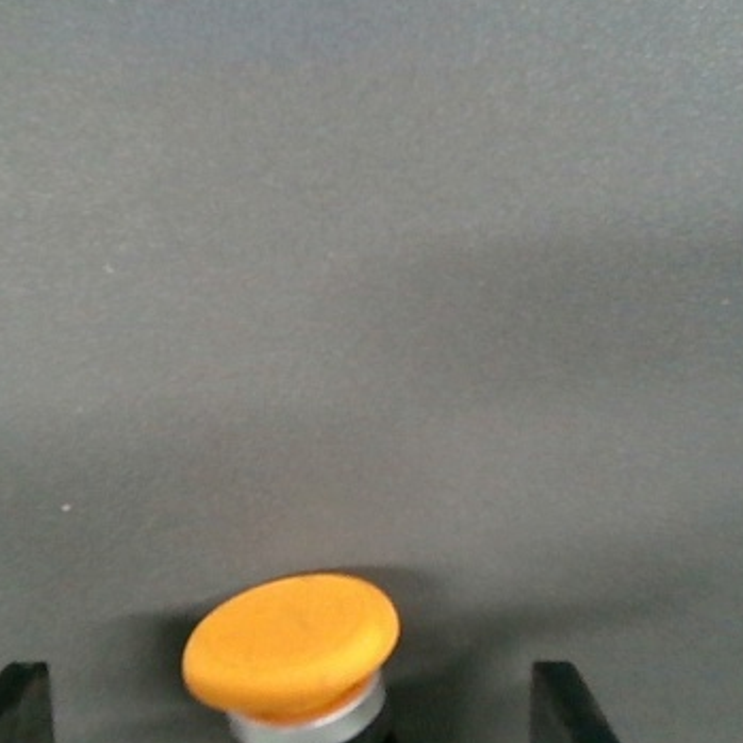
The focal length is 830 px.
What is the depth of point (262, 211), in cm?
15.1
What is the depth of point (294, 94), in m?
0.147
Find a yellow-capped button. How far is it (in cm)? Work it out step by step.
Position in the image: (290, 707)
Endpoints: (184, 682), (399, 621)
Size in pixels = √((399 - 184)² + (682 - 621)²) = 223 px
True size ≈ 4.0 cm
Distance = focal length × true size / size in pixels = 830 × 4.0 / 223 = 14.9 cm
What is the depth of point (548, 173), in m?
0.149
